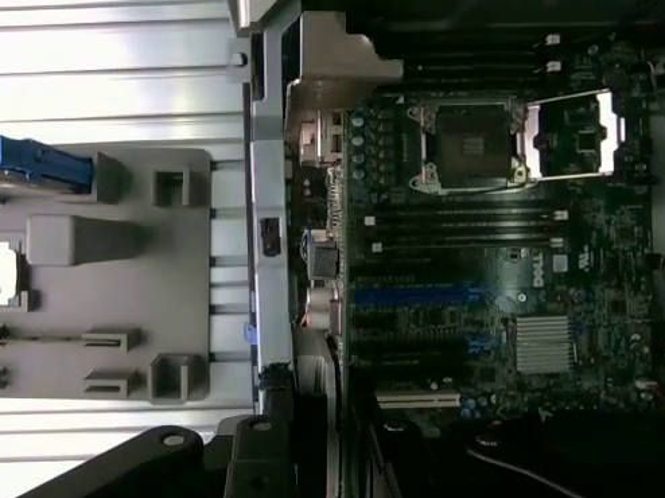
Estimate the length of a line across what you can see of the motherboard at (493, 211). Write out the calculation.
Real size ≈ 25.5 cm
Edge pixels: (487, 94), (505, 416)
Apparent size = sqrt((505 - 487)^2 + (416 - 94)^2) = 323 px
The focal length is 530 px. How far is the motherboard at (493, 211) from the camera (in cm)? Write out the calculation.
Distance from the camera = focal length * real size / apparent size = 530 * 25.5 / 323 = 41.8 cm
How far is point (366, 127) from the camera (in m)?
0.416
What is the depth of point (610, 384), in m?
0.415
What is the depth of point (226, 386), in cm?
43.5
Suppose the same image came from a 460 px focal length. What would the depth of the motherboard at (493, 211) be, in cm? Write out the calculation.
Distance from the camera = focal length * real size / apparent size = 460 * 25.5 / 323 = 36.3 cm
